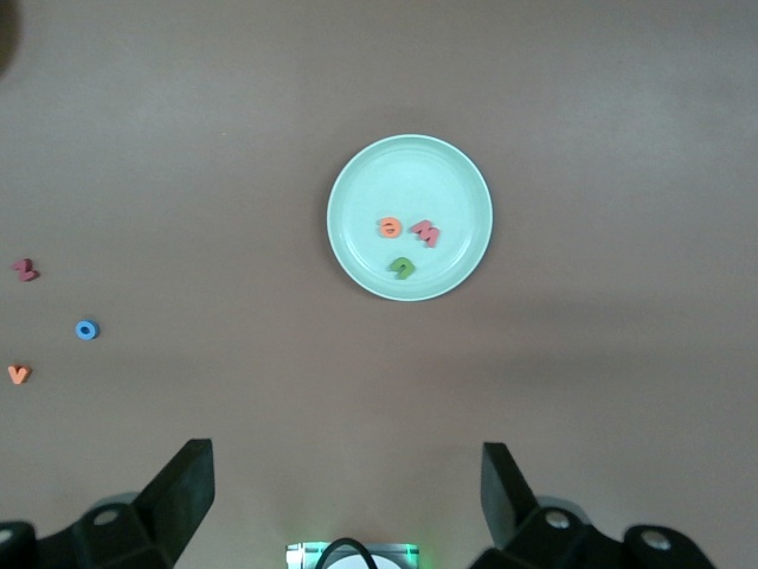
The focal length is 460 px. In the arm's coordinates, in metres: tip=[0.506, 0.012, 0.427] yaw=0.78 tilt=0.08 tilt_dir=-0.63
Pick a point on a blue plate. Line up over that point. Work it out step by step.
Blue plate: pixel (411, 178)
Spot straight below the gripper: (365, 271)
Error right in the picture ≈ 0.058 m
Error up in the picture ≈ 0.113 m
Picture right, in the arm's axes = (cos(yaw), sin(yaw)) = (cos(0.78), sin(0.78)) = (0.711, 0.703)
Picture up, in the arm's axes = (-sin(yaw), cos(yaw)) = (-0.703, 0.711)
Move = error right · picture right + error up · picture up = 0.058 · (0.711, 0.703) + 0.113 · (-0.703, 0.711) = (-0.038, 0.121) m
Target = tip + move = (0.506, 0.012) + (-0.038, 0.121) = (0.468, 0.133) m
Distance to move = √((-0.038)² + 0.121²) = 0.127 m
Lined up already (within 0.02 m)? 0.127 ≥ 0.02, so no
